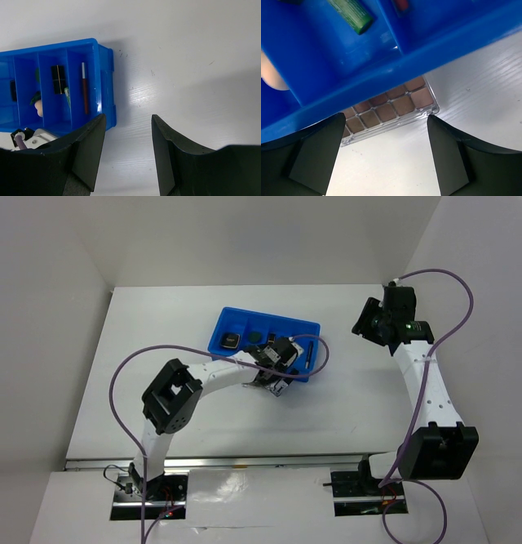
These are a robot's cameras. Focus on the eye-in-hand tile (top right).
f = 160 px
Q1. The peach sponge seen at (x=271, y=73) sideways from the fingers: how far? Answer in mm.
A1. 96 left

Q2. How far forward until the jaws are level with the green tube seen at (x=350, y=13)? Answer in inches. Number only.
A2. 1.9

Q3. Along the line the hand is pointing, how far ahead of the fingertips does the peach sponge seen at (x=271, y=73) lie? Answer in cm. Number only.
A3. 1.9

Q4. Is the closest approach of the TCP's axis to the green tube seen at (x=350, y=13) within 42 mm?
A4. no

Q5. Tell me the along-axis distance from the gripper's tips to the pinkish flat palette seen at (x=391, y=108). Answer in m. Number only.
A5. 0.019

